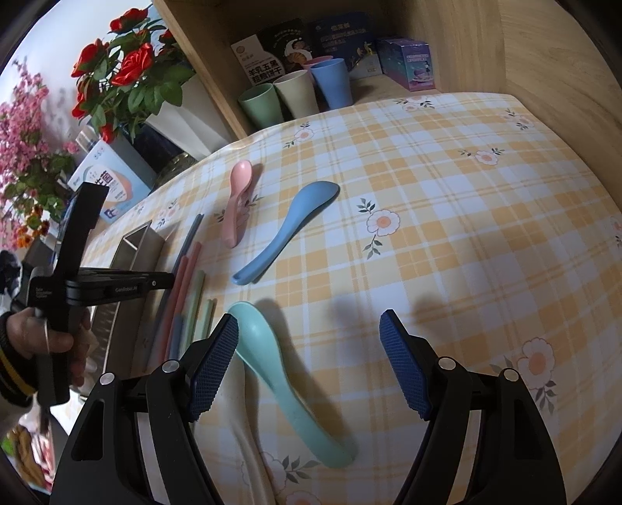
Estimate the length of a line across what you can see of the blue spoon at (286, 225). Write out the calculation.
Real span ≈ 13.9 cm
Endpoints: (232, 282), (329, 181)
Span in the image = √((329 - 232)² + (282 - 181)²) = 140 px
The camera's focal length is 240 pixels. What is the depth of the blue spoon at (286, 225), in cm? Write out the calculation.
Distance = focal length × real span / span in the image = 240 × 13.9 / 140 = 23.8 cm
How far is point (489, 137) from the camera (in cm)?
22.2
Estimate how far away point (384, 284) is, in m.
0.18
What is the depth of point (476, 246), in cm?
16.2
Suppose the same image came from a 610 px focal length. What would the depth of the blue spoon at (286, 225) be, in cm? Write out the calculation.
Distance = focal length × real span / span in the image = 610 × 13.9 / 140 = 60.6 cm
